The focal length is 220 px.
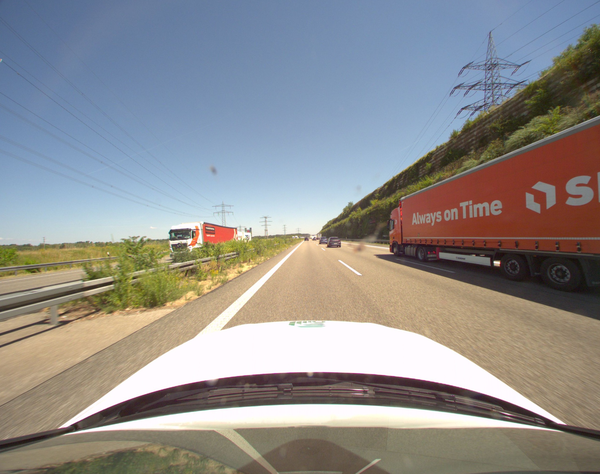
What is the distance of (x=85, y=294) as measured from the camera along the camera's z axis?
4550 mm

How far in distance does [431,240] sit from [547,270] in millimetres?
5517

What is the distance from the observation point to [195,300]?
557 centimetres

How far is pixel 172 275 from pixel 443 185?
11420 millimetres

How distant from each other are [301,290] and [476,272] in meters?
7.14

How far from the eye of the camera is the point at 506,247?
727 cm

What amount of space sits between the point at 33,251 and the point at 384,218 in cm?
5096

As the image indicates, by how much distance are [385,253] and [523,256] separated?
12.5 m

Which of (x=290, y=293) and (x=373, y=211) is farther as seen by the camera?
(x=373, y=211)

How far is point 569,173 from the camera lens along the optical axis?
216 inches

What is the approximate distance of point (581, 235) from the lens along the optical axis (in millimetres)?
5261

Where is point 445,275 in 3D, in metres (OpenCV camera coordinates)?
(5.25, 1.45, 8.33)

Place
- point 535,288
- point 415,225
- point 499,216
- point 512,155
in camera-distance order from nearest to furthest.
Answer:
point 535,288
point 512,155
point 499,216
point 415,225

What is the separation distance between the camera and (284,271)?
33.6 feet

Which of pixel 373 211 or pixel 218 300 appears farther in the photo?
pixel 373 211

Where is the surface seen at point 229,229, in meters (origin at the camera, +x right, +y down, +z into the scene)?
(-12.01, -1.02, 35.99)

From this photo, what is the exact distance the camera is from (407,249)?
1470cm

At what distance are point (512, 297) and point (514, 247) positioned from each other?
266 centimetres

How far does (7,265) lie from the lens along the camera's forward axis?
1923 cm

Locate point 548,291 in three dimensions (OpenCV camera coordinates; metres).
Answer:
(6.18, 1.40, 5.67)

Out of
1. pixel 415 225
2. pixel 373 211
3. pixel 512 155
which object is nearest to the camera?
pixel 512 155

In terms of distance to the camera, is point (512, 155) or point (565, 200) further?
point (512, 155)

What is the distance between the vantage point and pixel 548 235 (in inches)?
237
